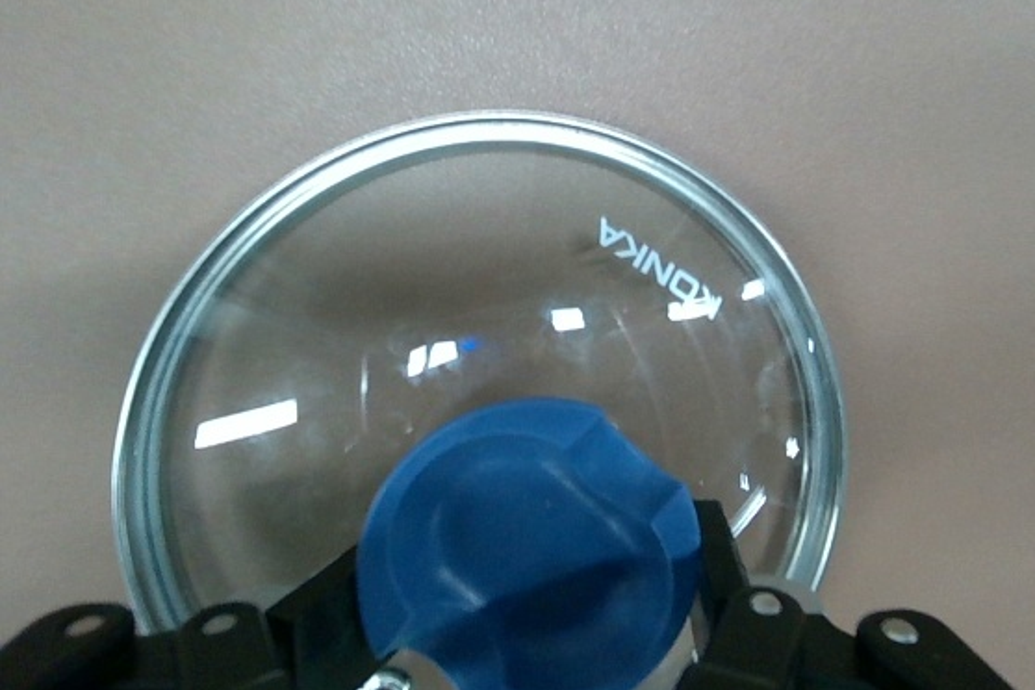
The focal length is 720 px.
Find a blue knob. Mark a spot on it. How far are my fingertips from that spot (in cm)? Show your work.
Where the fingertips would meet: pixel (554, 532), depth ≈ 16.4 cm
Blue knob: pixel (527, 548), depth ≈ 11.4 cm
Forward = object depth - fingertip depth = 11.4 - 16.4 = -5.0 cm
Right of the fingertips ≈ -0.1 cm
Down from the fingertips ≈ -1.6 cm
Distance = √(forward² + right² + down²) = √((-5.0)² + (-0.1)² + (-1.6)²) = 5.3 cm
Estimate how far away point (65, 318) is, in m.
0.172
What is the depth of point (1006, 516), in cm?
22.0
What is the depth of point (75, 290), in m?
0.171
